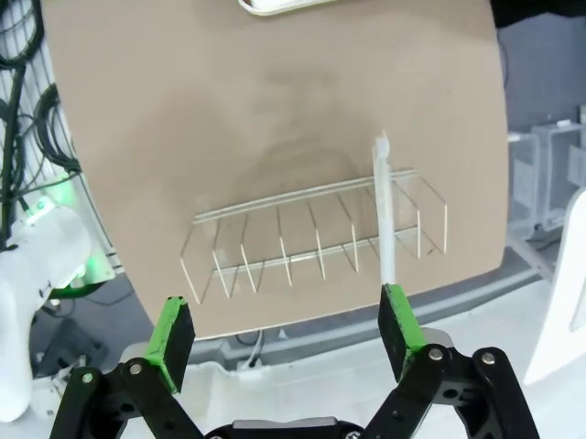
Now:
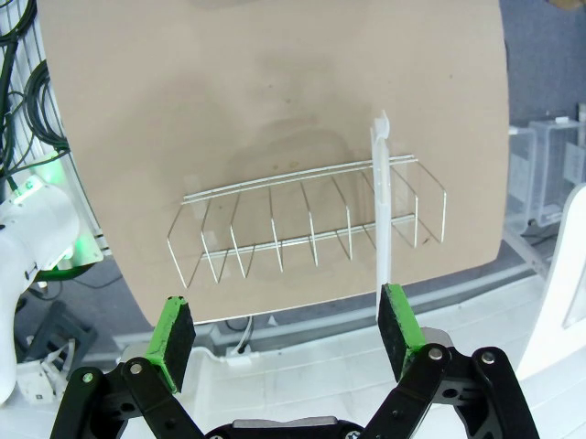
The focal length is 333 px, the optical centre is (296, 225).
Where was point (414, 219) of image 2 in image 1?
[417, 231]
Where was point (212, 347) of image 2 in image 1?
[223, 361]
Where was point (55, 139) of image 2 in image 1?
[65, 161]
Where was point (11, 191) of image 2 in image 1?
[22, 211]
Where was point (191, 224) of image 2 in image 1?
[202, 242]
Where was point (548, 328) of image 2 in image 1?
[555, 332]
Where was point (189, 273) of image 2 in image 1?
[201, 290]
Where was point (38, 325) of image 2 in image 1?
[49, 342]
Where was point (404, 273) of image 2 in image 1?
[410, 284]
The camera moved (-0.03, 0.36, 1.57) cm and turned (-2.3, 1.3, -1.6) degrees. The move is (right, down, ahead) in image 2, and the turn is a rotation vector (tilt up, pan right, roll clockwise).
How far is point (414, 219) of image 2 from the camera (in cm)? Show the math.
Match in image 1: (417, 231)
Lens distortion: small
Corrected for the turn = (417, 231) rotated by (2.3, -1.3, 1.6) degrees = (408, 221)
Parallax in x = 408 - 414 = -6 px, too small to triangulate
Depth ~ 44.0 cm
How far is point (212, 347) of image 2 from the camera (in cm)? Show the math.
Match in image 1: (223, 361)
Lens distortion: too large to triangulate
Depth ~ 177.7 cm
